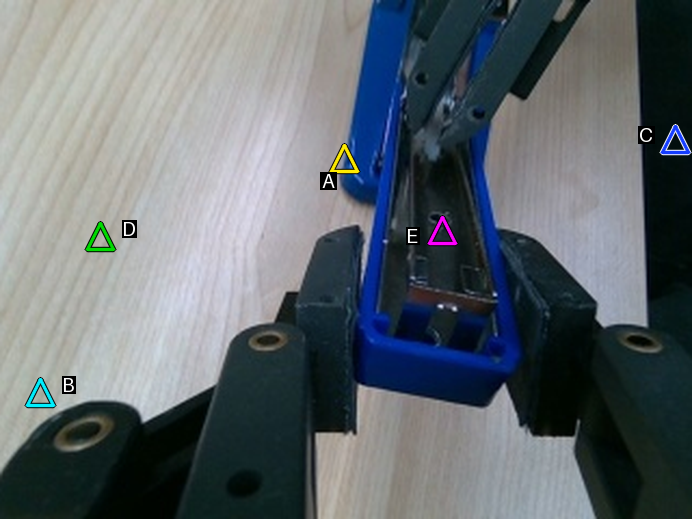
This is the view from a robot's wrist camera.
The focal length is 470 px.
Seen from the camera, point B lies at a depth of 5.7 inches.
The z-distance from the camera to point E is 3.5 inches.
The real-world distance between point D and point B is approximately 2.0 inches.
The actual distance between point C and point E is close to 9.7 inches.
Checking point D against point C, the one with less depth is point D.
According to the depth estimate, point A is 6.6 inches from the camera.
